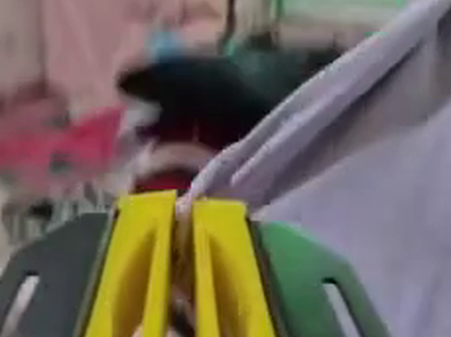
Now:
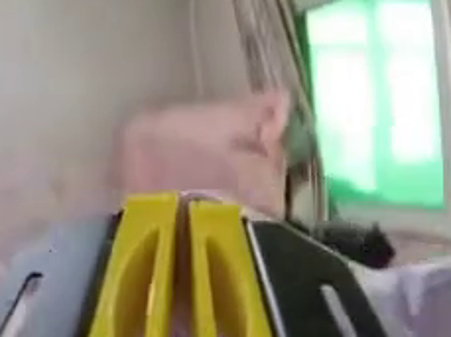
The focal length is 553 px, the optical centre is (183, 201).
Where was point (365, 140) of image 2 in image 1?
out of view
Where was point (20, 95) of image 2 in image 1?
out of view
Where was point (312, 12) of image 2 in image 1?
out of view
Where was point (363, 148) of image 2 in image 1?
out of view
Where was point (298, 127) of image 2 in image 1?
out of view
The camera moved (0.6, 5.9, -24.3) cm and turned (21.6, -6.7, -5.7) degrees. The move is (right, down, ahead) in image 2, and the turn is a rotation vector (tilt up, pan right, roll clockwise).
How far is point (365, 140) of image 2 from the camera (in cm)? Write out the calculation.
Match in image 1: out of view, so can't triangulate
Depth: about 282.6 cm
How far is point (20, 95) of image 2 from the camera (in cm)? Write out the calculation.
Match in image 1: out of view, so can't triangulate
Depth: about 327.1 cm
